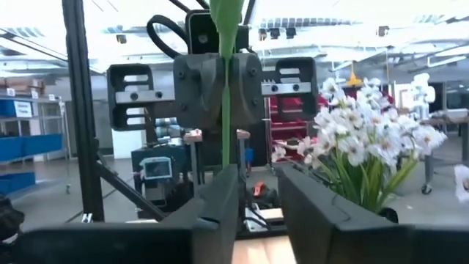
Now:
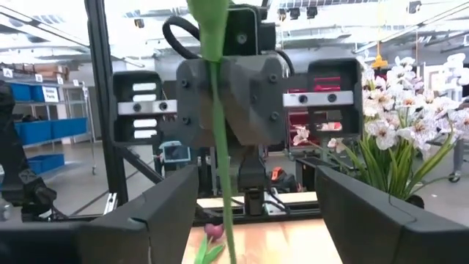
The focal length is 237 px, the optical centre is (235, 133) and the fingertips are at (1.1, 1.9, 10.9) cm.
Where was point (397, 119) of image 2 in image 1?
[366, 136]
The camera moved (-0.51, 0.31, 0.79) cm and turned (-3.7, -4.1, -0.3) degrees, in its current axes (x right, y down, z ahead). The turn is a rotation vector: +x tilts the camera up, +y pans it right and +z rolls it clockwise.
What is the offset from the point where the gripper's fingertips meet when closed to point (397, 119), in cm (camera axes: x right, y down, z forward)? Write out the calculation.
Same point in image 1: (366, 136)
Lens distortion: small
With the camera's turn undone = (366, 136) rotated by (3.7, 4.1, 0.3) degrees = (389, 121)
Parallax in x = 389 - 397 = -8 px, too small to triangulate
Depth ~ 29.0 cm
Right of the camera ~ 20.0 cm
Down from the camera ~ -1.7 cm
From the fingertips = (right, down, depth) - fingertips = (20.0, -1.7, 29.0) - (1.1, 1.9, 10.9) = (18.9, -3.6, 18.1) cm
Between the fingers? no
